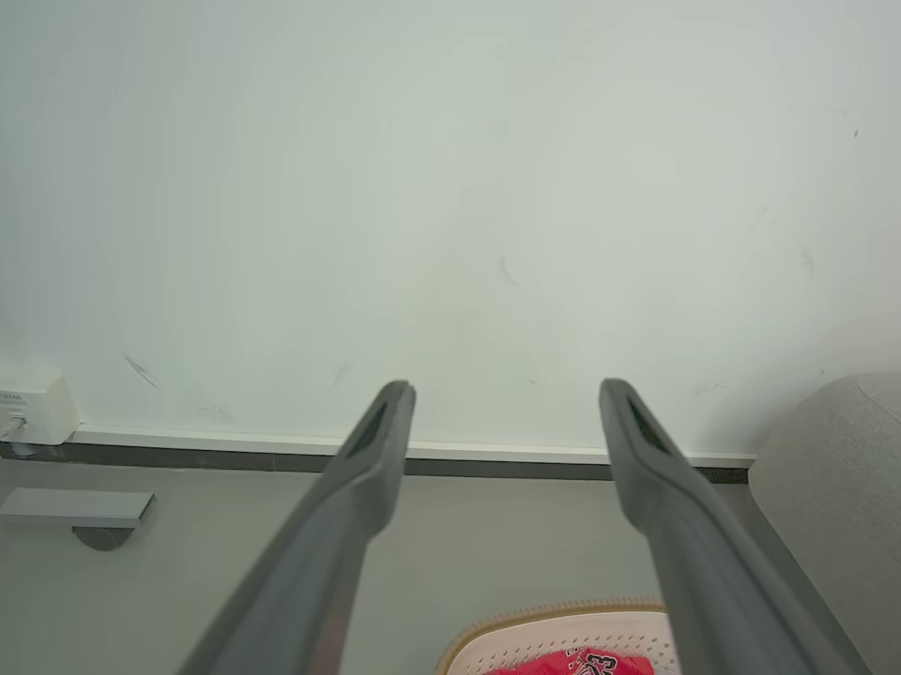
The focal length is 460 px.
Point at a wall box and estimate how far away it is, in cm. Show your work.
Position in the image: (24, 405)
Opposite edges: (9, 364), (51, 444)
Apparent size = sqrt((51 - 9)^2 + (444 - 364)^2) = 90 px
Physical size: about 11.9 cm
Distance = focal length * physical size / apparent size = 460 * 11.9 / 90 = 60.8 cm
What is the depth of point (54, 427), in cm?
59.7
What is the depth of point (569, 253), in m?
0.598
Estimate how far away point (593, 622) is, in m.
0.467
